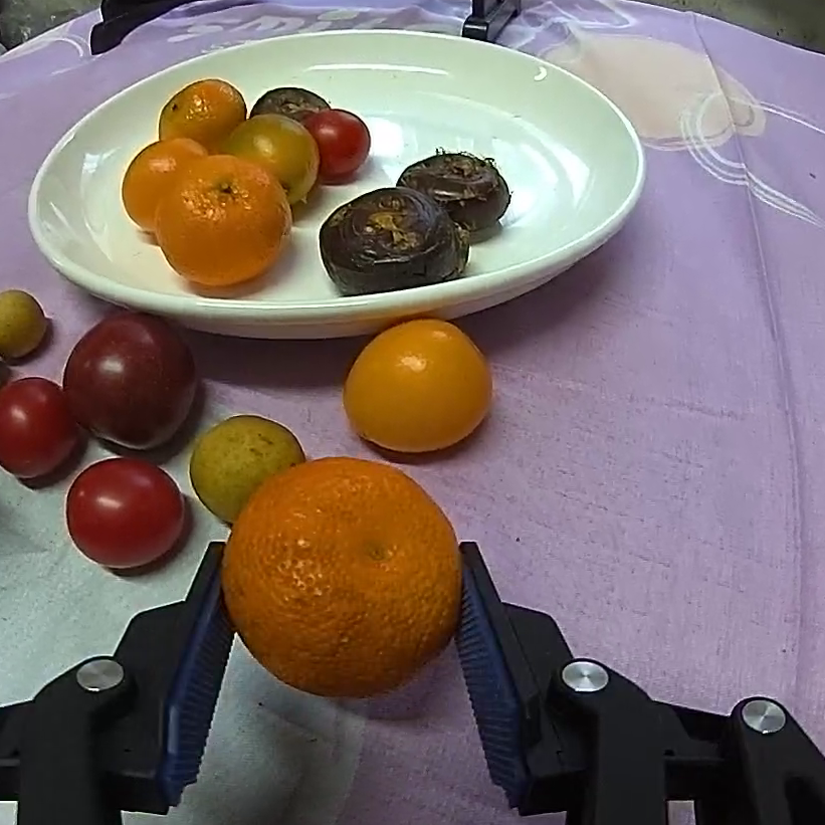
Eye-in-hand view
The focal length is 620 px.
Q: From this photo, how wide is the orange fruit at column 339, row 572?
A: 42 mm
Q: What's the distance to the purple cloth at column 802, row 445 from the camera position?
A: 157 mm
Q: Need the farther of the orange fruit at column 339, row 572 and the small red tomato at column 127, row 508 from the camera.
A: The small red tomato
